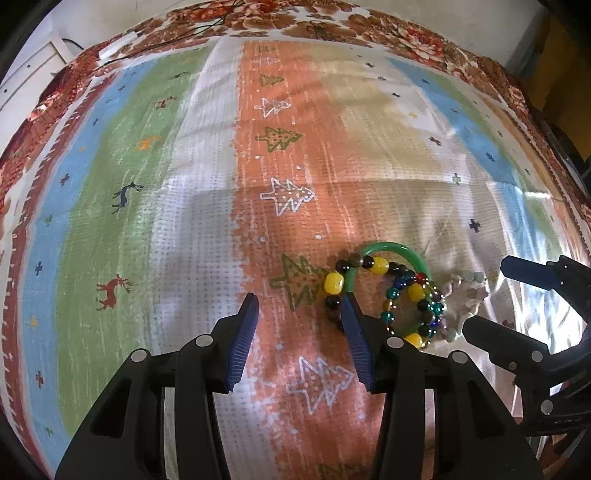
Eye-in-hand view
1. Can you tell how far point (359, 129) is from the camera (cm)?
21.9 centimetres from the camera.
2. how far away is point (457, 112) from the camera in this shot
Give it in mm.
Point (457, 112) sits about 298 millimetres away.
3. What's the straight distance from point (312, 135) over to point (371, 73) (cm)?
Somewhere around 23.4 centimetres.
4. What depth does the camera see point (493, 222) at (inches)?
Around 7.3 inches.
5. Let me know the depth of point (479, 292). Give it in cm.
It's 15.0 centimetres away.
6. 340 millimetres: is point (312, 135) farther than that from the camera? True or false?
false
